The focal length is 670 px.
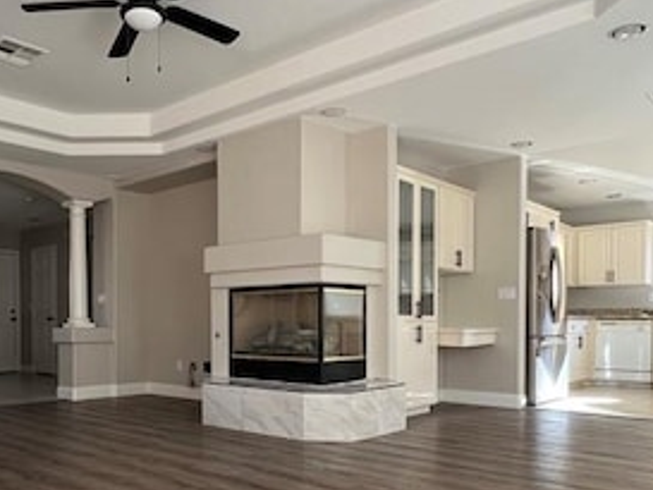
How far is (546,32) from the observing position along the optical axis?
440 centimetres

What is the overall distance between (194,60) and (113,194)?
3.20 m

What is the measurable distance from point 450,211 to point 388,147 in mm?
1541

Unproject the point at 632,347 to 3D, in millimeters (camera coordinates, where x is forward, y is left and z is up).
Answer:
(10534, -4321, -1587)

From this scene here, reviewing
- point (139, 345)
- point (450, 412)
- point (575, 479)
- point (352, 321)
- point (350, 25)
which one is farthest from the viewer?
point (139, 345)

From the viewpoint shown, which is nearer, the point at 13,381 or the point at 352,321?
the point at 352,321

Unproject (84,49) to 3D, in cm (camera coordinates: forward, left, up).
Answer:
(489, 179, 142)

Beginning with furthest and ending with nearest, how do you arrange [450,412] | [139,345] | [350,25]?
1. [139,345]
2. [450,412]
3. [350,25]

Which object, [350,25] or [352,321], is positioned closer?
[350,25]

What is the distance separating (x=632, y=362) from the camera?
10.5 meters

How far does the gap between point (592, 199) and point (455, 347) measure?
425cm

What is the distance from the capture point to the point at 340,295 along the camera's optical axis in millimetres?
5676

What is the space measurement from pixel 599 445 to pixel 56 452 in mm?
3968

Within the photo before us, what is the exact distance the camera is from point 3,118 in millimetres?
5881

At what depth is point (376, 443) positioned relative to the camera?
503 cm

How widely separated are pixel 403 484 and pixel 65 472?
6.59 ft

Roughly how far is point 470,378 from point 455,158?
2.39 m

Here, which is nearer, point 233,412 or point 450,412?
point 233,412

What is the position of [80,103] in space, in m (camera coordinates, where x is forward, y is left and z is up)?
(6.17, 2.33, 1.30)

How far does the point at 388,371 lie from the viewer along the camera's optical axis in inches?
233

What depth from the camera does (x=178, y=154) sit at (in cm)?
683

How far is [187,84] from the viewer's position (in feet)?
19.1

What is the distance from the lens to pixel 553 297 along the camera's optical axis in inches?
313
